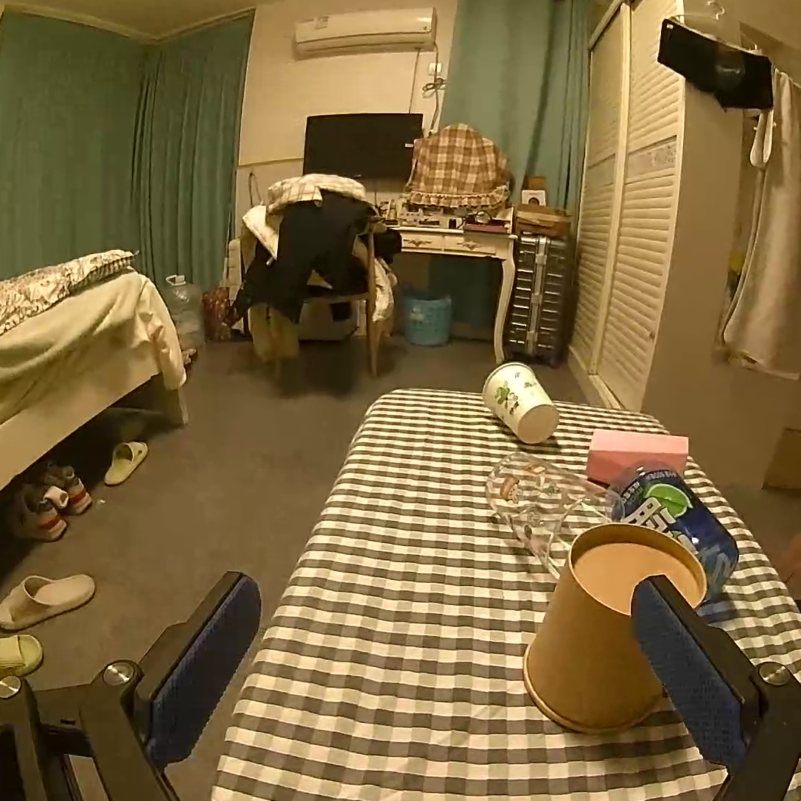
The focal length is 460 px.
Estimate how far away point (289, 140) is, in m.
2.30
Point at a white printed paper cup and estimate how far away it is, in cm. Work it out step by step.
Position in the image: (513, 394)
Edge pixels: (493, 371), (553, 433)
Span in pixels = √((553 - 493)² + (433 - 371)²) = 86 px
Actual span ≈ 9.9 cm
Distance = focal length × actual span / span in pixels = 460 × 9.9 / 86 = 53.0 cm
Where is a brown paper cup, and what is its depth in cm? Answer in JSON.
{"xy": [586, 670], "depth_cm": 18.8}
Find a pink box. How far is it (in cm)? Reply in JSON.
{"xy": [615, 451], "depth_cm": 39.8}
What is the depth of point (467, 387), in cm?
206.1
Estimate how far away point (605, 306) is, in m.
1.89
